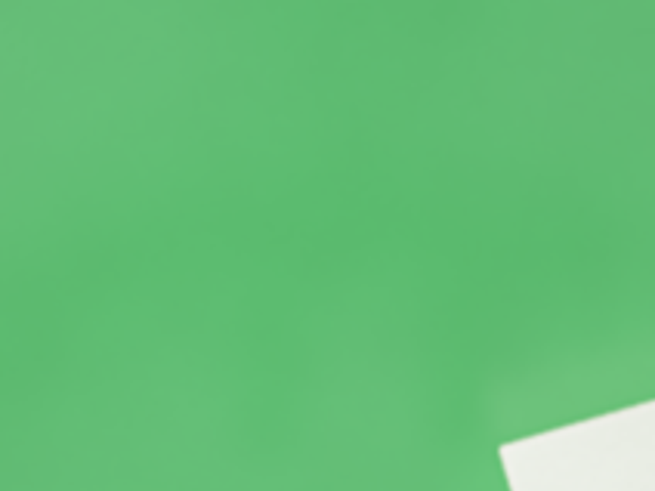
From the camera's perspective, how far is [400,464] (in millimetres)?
114

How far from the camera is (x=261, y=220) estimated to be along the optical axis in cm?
10.9

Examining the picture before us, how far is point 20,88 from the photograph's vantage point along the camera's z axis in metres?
0.107

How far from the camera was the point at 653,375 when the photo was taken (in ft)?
0.365

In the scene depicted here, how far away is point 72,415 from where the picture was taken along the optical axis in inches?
4.52

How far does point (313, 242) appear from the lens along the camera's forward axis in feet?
0.359

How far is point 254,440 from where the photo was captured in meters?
0.114

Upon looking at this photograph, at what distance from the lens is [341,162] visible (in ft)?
0.353

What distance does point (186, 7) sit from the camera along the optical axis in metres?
0.105
